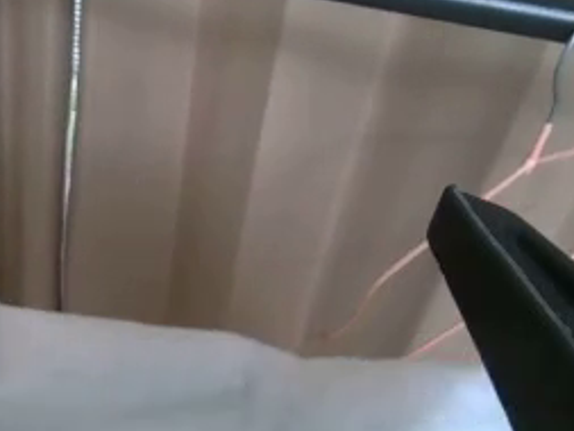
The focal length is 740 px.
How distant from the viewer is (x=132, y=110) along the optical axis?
696mm

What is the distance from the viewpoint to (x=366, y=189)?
2.430 feet

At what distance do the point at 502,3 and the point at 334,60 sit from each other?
292 millimetres

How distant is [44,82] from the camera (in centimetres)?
67.8

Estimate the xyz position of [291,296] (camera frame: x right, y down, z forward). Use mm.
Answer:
(1, 89, 830)

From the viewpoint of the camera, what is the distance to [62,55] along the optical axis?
0.66 meters

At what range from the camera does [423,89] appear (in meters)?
0.68

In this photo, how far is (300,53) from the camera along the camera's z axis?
660 mm

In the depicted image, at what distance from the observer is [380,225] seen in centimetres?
76.6

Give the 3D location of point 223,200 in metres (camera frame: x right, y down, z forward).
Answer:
(-0.067, -0.015, 0.756)

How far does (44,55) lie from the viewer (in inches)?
26.03

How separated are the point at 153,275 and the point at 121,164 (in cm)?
15.1

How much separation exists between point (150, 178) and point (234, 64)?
151 mm

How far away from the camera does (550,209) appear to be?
73.4 cm

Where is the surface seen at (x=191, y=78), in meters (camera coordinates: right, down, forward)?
(-0.089, -0.126, 0.676)
